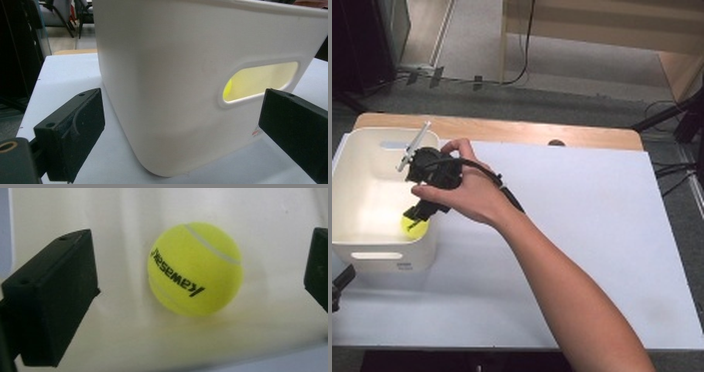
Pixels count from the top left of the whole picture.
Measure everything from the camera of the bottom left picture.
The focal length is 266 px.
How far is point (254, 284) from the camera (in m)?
0.226
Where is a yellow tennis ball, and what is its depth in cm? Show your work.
Pixel: (194, 269)
Edges: (147, 274), (242, 265)
Apparent span = sqrt((242 - 147)^2 + (274 - 265)^2) = 95 px
Real span: about 6.8 cm
Depth = focal length * real span / apparent span = 266 * 6.8 / 95 = 19.0 cm
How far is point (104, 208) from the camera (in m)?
0.237
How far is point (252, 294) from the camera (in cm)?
22.4
